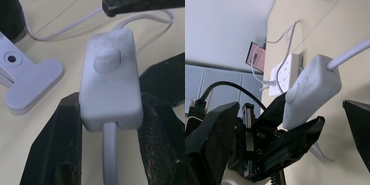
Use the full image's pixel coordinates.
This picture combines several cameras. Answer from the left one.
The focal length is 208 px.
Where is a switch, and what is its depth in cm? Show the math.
Pixel: (110, 80)
Opposite edges: (80, 83), (139, 78)
Apparent span = sqrt((139 - 80)**2 + (83 - 78)**2) = 59 px
True span ~ 2.6 cm
Distance = focal length * true span / apparent span = 208 * 2.6 / 59 = 9.2 cm
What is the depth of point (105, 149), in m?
0.080
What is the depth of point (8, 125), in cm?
19.7
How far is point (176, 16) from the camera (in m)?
0.289
